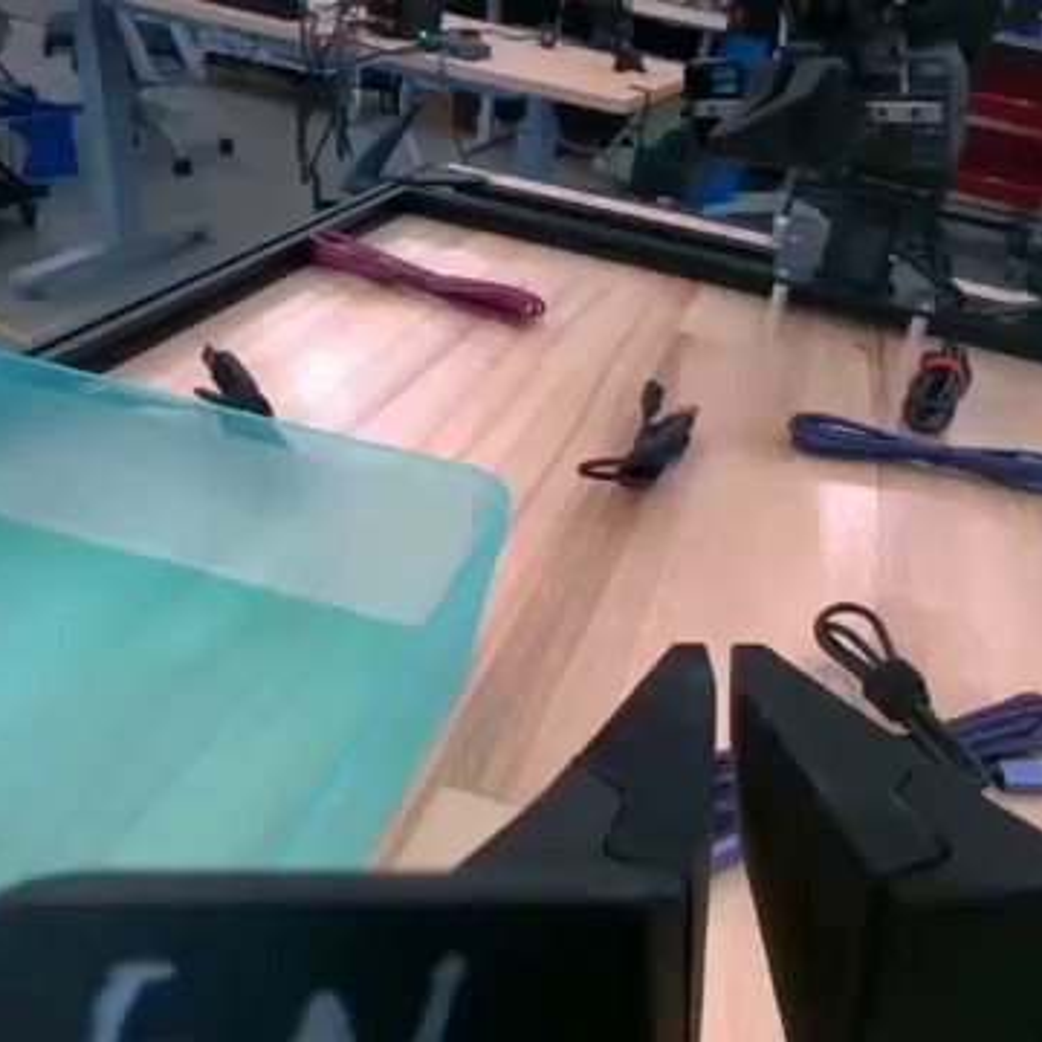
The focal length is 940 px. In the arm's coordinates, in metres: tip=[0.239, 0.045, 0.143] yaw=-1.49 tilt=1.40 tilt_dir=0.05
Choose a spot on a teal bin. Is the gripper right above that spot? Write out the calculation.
Teal bin: pixel (96, 603)
Spot straight below the gripper: below the picture
Gap right in the picture ≈ -0.180 m
Gap up in the picture ≈ 0.185 m
Picture right, in the arm's axes = (cos(yaw), sin(yaw)) = (cos(-1.49), sin(-1.49)) = (0.081, -0.997)
Picture up, in the arm's axes = (-sin(yaw), cos(yaw)) = (0.997, 0.081)
Move = gap right * picture right + gap up * picture up = -0.180 * (0.081, -0.997) + 0.185 * (0.997, 0.081) = (0.170, 0.194) m
New position = tip + move = (0.239, 0.045) + (0.170, 0.194) = (0.409, 0.239) m
Distance to move = sqrt(0.170^2 + 0.194^2) = 0.258 m
Lined up (within 0.02 m)? 0.258 >= 0.02, so no
